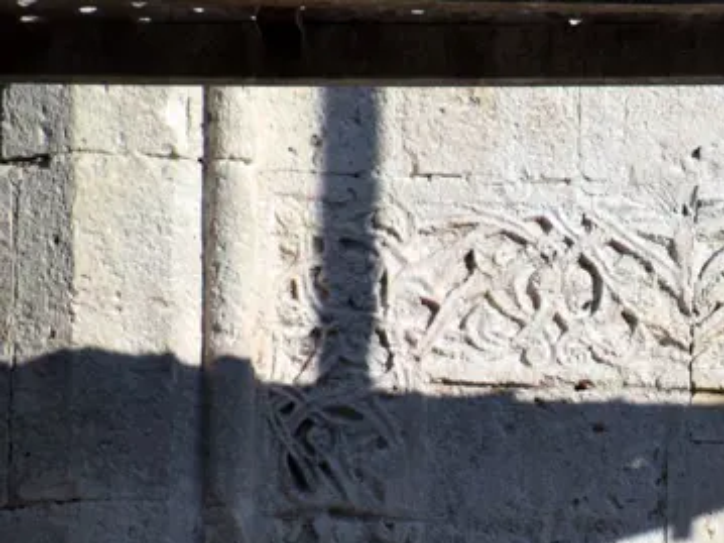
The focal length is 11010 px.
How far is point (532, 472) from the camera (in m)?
10.86
